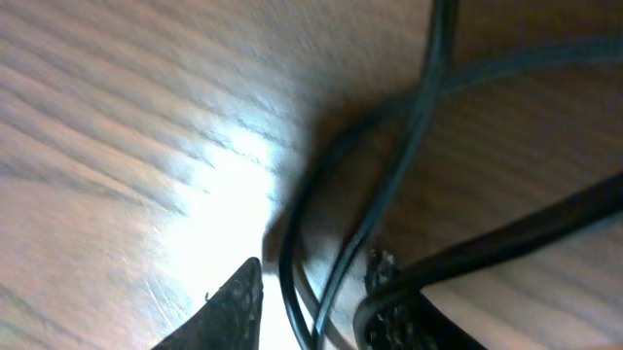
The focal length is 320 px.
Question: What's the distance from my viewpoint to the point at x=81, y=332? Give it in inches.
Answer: approximately 4.9 in

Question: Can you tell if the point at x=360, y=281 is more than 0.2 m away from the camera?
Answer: no

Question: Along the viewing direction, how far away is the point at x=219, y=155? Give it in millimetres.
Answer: approximately 93 mm

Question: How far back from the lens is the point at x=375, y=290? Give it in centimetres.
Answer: approximately 7.9 cm

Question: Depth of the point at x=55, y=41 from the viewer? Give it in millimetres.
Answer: approximately 89 mm

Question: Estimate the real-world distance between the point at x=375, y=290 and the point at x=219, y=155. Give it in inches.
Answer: approximately 2.2 in

